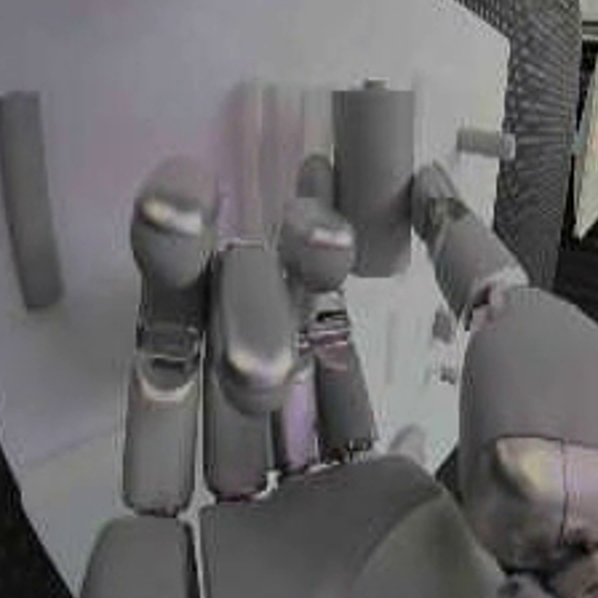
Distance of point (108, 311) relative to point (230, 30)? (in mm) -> 96
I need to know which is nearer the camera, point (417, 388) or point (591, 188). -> point (417, 388)
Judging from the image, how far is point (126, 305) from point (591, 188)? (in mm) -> 1706
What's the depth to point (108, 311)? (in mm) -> 127
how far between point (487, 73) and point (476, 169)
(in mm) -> 67
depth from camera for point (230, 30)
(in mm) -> 122
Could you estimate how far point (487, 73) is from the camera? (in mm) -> 238
